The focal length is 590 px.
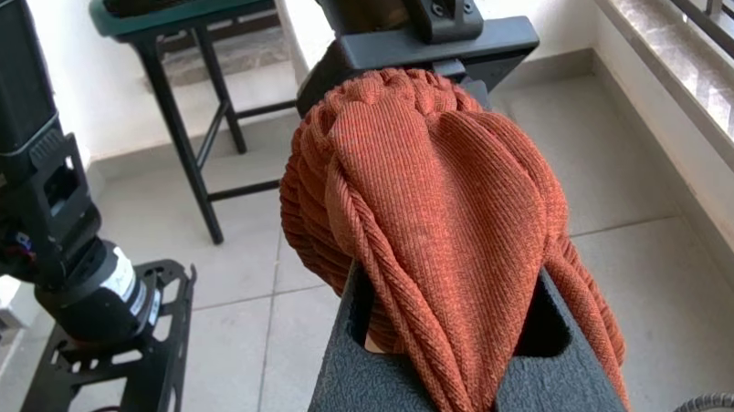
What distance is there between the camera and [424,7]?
10.26 inches

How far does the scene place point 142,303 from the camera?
2.088ft

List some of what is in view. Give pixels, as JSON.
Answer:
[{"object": "green-seated chair", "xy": [182, 3]}]

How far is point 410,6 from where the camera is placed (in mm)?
266

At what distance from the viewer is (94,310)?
593 millimetres
